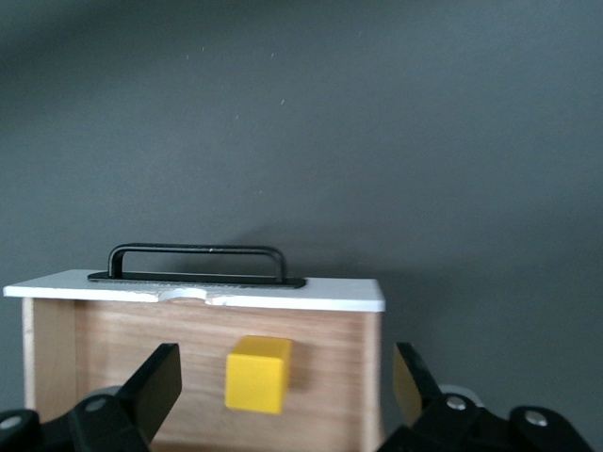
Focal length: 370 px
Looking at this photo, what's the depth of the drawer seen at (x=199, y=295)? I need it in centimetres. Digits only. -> 30.9
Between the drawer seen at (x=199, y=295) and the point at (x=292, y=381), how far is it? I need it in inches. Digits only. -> 5.3
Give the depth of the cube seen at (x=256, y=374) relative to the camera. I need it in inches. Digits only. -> 12.2
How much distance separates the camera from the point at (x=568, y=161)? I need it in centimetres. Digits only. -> 42.0
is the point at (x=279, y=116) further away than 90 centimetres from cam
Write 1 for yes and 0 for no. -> 0
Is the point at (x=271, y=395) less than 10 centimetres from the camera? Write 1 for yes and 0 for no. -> 0
